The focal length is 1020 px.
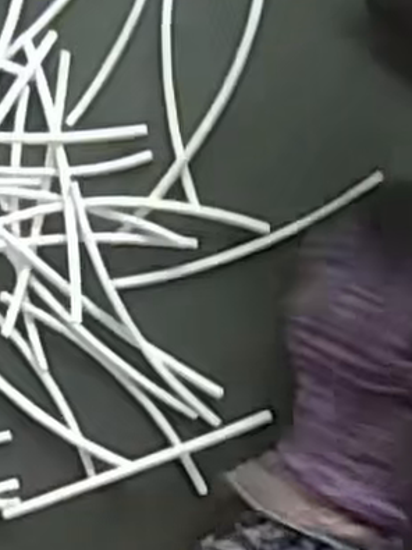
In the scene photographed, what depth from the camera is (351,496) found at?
15.96 inches

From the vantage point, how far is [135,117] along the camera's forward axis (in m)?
0.453

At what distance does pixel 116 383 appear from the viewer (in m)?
0.466

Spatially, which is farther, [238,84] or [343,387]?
[238,84]

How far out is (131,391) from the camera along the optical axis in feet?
1.527

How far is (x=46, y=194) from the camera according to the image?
456mm

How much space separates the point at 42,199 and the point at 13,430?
0.357 feet

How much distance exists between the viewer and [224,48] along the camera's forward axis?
17.65 inches

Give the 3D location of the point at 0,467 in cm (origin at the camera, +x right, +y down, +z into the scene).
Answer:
(-9.5, 8.9, 47.1)

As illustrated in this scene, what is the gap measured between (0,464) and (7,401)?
0.029 m

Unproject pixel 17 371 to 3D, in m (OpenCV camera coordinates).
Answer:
(-0.087, 0.044, 0.469)

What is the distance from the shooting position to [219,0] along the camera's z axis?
0.445 meters

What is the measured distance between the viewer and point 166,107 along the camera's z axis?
45.2cm

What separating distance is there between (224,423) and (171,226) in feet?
0.301

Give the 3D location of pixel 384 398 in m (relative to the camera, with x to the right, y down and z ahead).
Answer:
(0.067, 0.046, 0.398)

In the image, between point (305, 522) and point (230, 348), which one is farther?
point (230, 348)

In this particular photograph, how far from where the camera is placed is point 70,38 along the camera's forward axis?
0.449m

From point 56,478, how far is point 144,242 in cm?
11.7

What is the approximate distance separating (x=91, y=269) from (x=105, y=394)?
5.9 centimetres

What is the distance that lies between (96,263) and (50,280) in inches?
0.91

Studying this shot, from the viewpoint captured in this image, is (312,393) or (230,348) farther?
(230,348)
